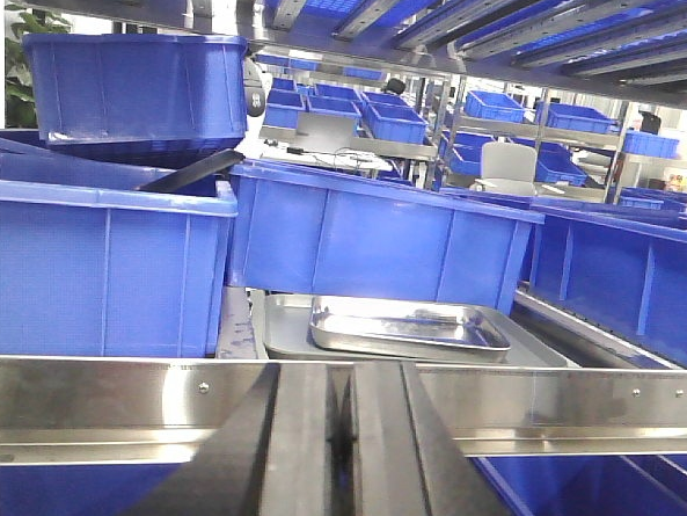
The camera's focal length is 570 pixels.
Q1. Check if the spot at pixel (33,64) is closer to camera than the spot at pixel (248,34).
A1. yes

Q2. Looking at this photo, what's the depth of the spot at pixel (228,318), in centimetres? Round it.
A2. 66cm

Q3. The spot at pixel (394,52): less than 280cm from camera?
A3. yes

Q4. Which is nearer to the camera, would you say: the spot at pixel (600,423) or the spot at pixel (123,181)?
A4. the spot at pixel (600,423)

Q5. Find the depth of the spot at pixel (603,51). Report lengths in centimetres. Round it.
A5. 116cm

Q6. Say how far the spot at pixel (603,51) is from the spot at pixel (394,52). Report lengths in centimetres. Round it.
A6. 42cm

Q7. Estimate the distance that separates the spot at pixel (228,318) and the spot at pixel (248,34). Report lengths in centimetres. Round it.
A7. 75cm

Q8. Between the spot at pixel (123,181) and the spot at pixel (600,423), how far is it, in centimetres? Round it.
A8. 76cm

